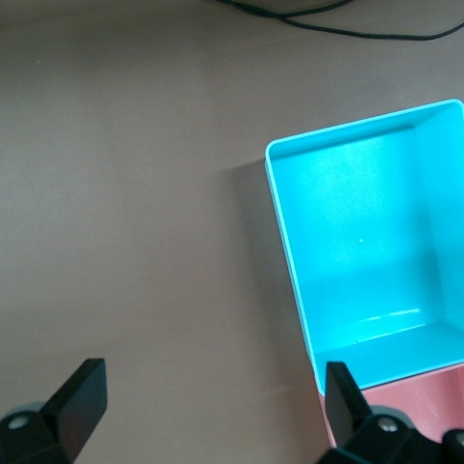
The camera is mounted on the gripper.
[request] Can you tell me the distance from the gripper's fingers to the blue bin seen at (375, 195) in inches?
[reply] roughly 17.5 inches
